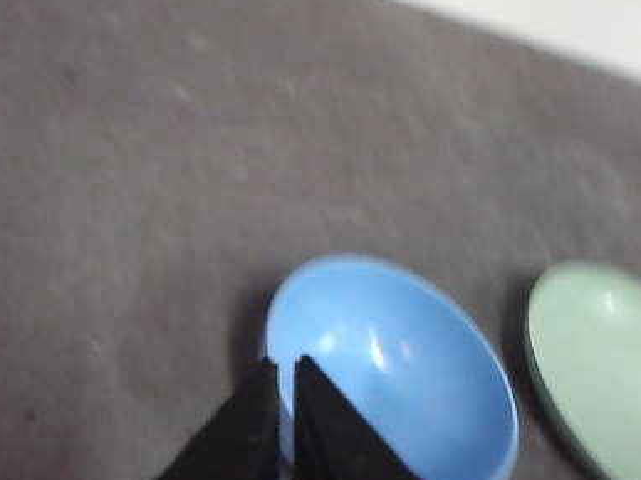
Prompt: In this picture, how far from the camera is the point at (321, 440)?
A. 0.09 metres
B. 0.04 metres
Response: A. 0.09 metres

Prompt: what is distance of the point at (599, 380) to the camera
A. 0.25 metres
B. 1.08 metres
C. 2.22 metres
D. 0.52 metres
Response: D. 0.52 metres

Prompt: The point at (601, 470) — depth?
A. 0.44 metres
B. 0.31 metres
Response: A. 0.44 metres

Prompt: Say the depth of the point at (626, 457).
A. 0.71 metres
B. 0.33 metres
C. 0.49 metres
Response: C. 0.49 metres

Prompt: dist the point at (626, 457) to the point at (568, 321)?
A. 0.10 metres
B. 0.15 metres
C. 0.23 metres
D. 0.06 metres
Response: A. 0.10 metres

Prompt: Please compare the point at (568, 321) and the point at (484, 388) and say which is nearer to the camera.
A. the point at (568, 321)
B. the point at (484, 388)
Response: B. the point at (484, 388)

